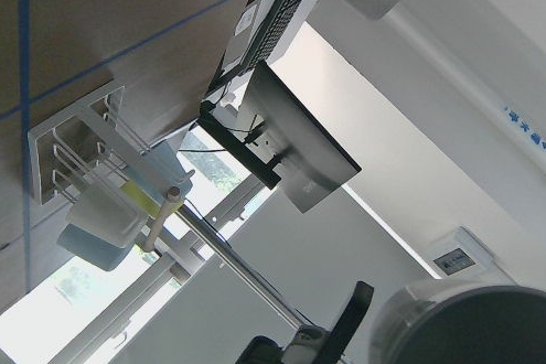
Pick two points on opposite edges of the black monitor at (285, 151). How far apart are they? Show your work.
Real span ≈ 30.5 cm
Endpoints: (242, 104), (325, 195)
Span in the image = sqrt((325 - 242)^2 + (195 - 104)^2) = 123 px
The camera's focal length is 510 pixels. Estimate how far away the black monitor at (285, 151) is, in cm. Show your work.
Distance = focal length * real span / span in the image = 510 * 30.5 / 123 = 126.5 cm
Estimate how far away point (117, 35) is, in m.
0.600
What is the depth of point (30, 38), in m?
0.477
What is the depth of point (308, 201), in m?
1.386
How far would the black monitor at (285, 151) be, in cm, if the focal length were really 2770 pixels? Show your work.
Distance = focal length * real span / span in the image = 2770 * 30.5 / 123 = 686.9 cm
